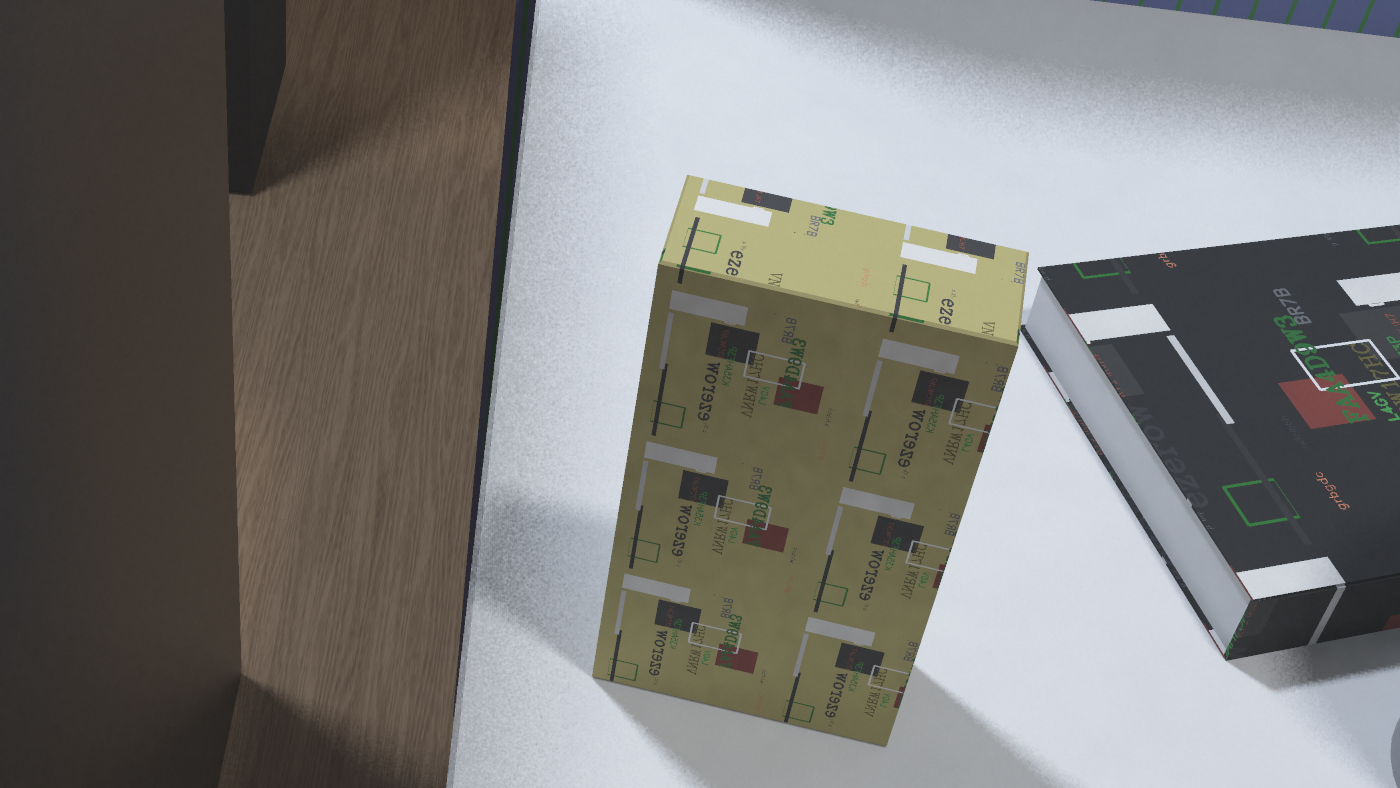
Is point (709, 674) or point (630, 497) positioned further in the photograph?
point (709, 674)

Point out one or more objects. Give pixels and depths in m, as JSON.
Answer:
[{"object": "box", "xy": [801, 454], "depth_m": 0.570}]

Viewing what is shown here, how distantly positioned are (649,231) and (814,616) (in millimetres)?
247

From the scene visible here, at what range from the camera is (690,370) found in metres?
0.56

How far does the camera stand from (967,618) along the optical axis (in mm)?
691

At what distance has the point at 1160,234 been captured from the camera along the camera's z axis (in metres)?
0.86

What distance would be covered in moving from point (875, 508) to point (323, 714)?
0.86m

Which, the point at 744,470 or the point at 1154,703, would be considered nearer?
the point at 744,470

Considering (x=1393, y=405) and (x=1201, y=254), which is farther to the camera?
(x=1201, y=254)

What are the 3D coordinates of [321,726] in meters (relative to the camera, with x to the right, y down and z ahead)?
(-0.249, 0.218, 1.354)

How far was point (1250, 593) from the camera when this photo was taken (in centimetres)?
67.5

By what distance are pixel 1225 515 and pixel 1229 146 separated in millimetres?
268

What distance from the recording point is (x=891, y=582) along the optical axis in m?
0.60

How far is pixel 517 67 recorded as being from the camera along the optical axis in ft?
3.33

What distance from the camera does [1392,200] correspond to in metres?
0.90

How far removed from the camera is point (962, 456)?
1.833 feet

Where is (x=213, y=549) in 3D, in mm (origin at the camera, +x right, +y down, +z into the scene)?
(-278, 89, 1177)

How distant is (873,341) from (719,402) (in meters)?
0.05
